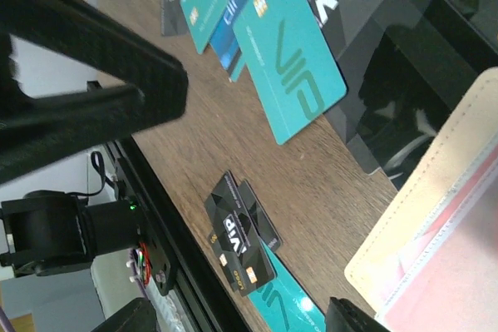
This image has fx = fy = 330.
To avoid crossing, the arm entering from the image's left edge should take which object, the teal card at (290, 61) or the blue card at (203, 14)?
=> the blue card
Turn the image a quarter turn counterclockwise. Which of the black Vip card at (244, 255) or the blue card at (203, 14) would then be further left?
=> the blue card
